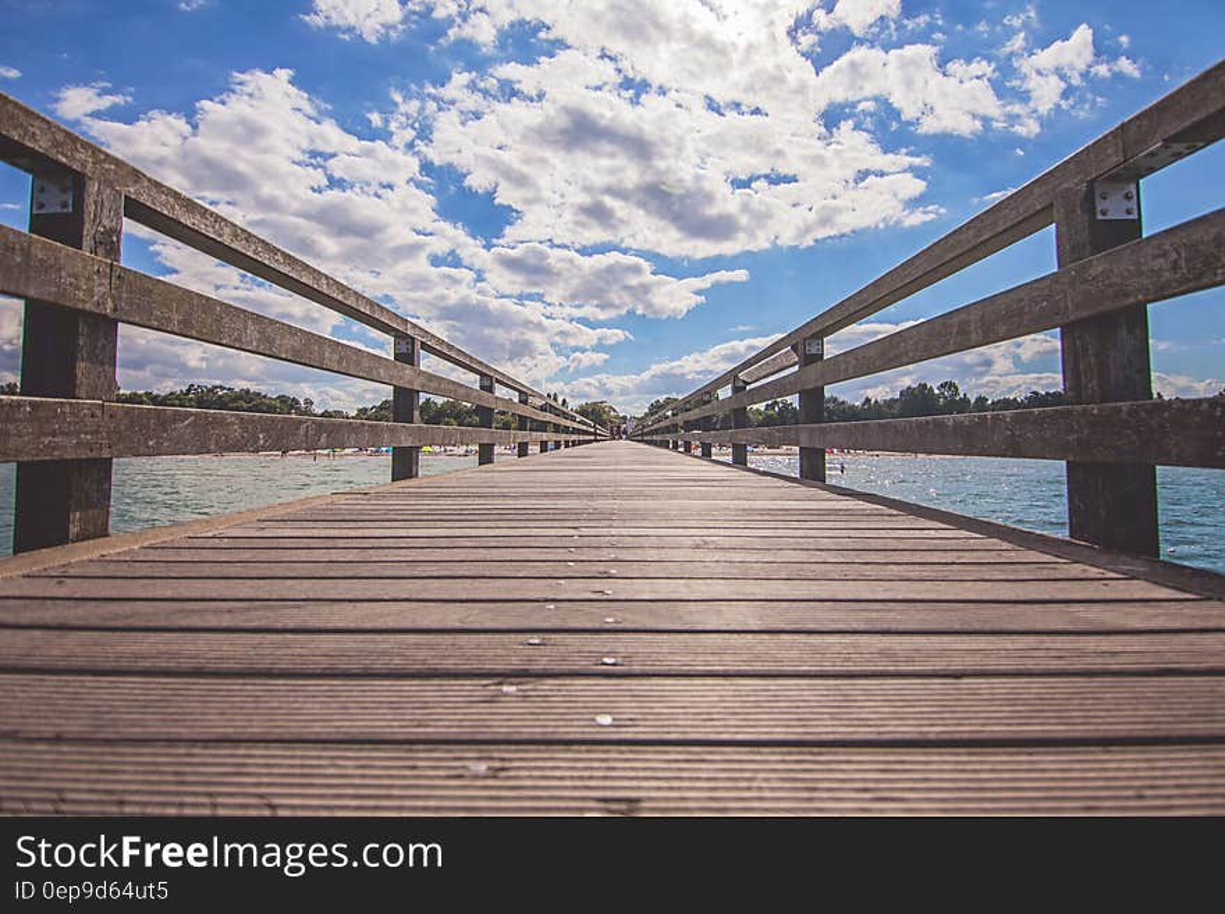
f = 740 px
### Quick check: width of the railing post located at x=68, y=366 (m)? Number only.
0.24

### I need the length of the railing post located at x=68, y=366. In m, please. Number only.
0.95

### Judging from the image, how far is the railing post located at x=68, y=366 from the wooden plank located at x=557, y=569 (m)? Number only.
1.35

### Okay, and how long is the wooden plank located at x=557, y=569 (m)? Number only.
2.58

